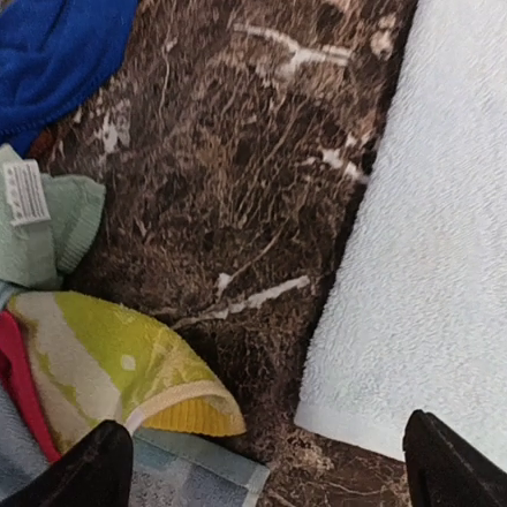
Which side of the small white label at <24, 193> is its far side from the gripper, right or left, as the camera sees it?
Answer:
left
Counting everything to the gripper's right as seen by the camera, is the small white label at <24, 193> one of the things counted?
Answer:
no
